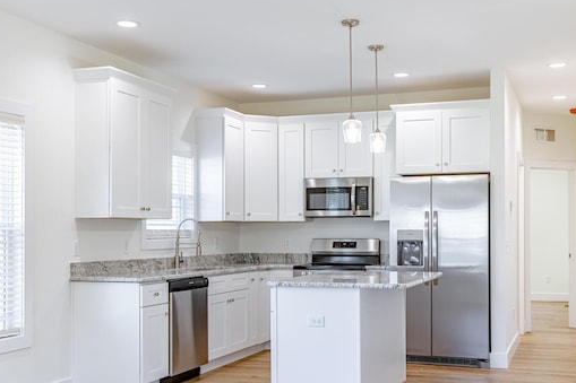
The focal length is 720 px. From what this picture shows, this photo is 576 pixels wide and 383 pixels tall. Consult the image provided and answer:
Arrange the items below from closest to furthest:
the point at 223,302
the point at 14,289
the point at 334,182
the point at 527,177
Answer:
the point at 14,289 < the point at 223,302 < the point at 334,182 < the point at 527,177

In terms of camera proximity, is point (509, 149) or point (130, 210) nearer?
point (130, 210)

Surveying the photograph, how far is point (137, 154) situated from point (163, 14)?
125 centimetres

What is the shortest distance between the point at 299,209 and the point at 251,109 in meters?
1.47

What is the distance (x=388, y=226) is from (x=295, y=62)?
2223mm

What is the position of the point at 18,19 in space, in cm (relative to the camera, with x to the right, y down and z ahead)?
(-185, -118, 493)

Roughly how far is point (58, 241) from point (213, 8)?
2023 millimetres

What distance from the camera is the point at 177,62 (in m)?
6.29

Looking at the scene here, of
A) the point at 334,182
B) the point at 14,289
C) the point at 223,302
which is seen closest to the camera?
the point at 14,289

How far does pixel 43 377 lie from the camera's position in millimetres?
5055

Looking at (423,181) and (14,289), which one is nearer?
(14,289)

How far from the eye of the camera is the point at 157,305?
213 inches

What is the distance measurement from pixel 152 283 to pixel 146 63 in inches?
81.5

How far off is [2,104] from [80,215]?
3.46ft

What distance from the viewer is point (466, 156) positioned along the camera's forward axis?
6788 millimetres

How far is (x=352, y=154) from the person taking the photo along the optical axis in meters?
7.54

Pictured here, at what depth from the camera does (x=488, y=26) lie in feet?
17.2

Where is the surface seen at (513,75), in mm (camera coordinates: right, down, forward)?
(2141, -1107, 6882)

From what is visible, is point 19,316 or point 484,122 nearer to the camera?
point 19,316

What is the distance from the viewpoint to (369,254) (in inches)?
301

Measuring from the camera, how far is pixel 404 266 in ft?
22.4

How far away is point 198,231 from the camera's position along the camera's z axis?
7.35 metres

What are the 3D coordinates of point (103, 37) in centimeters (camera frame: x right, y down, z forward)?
(-140, -117, 547)
